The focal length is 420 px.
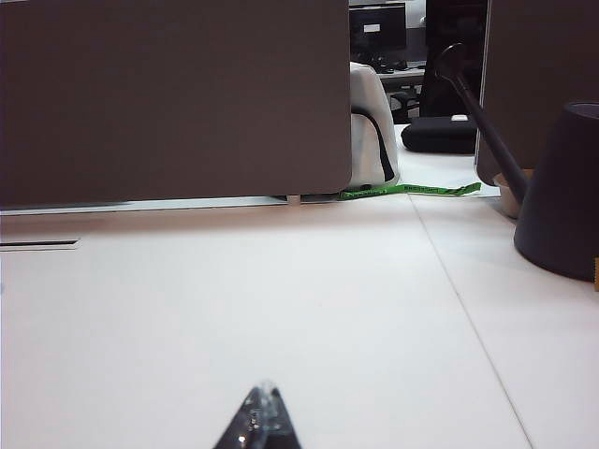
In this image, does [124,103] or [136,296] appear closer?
[136,296]

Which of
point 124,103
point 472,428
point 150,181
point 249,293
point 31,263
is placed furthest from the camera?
point 150,181

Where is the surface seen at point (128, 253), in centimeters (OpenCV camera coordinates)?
(-24.5, 4.3, 59.4)

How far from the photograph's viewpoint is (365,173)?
0.75 m

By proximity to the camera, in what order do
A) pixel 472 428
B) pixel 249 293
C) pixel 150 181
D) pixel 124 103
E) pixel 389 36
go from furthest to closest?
pixel 389 36, pixel 150 181, pixel 124 103, pixel 249 293, pixel 472 428

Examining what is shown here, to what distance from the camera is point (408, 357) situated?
36.5 centimetres

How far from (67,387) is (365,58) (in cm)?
369.4

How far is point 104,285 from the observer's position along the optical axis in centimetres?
51.5

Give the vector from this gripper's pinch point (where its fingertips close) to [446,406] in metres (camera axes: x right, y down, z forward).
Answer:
(0.113, 0.097, 0.218)

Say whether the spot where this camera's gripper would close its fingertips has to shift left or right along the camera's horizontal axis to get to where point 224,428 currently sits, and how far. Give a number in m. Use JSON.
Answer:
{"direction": "left", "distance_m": 0.049}

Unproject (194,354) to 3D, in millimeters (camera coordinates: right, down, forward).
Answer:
(-100, 119, 385)

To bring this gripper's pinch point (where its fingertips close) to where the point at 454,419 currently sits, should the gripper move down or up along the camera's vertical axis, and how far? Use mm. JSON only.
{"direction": "down", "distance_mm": 102}

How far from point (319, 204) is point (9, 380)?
1.607 ft

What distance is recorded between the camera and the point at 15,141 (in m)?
0.71

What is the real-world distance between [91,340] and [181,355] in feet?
0.33

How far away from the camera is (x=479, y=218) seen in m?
0.63

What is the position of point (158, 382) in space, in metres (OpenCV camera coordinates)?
(-0.122, 0.133, 0.357)

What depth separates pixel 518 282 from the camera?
46.4cm

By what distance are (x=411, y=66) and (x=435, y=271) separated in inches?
141.32

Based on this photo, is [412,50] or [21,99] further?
[412,50]

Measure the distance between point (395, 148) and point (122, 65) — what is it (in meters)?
0.47

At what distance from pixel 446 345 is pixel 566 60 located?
0.48m

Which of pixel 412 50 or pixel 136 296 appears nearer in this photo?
pixel 136 296

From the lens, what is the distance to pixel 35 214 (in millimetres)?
776

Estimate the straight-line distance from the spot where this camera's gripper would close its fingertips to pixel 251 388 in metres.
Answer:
0.27

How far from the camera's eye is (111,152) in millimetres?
707

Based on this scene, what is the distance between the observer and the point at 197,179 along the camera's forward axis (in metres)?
0.72
